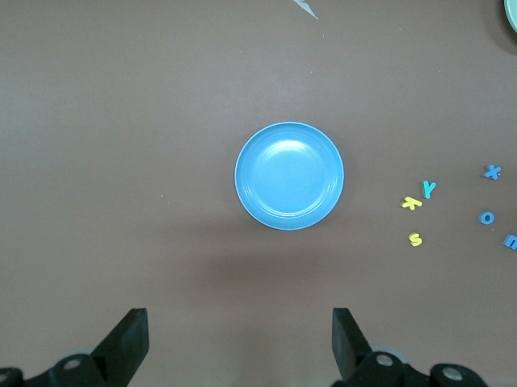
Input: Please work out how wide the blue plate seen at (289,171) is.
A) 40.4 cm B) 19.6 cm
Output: B
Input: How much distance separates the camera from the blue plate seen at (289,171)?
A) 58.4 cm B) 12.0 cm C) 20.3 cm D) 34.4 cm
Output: A
